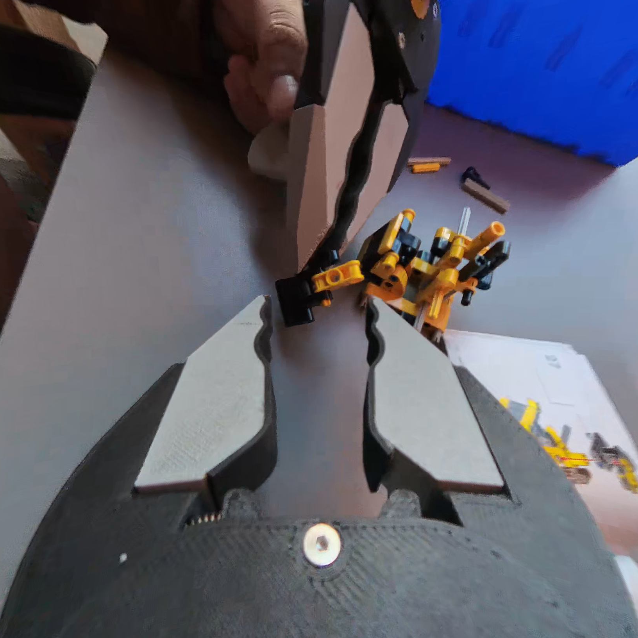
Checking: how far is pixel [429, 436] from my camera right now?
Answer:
7.1 centimetres
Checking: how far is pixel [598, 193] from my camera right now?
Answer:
28.3 centimetres
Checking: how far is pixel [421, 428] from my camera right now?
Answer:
7.3 centimetres
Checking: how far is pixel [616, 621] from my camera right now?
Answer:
4.4 centimetres
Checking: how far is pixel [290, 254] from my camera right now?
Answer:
14.3 centimetres
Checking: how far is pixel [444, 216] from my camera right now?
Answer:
23.2 centimetres
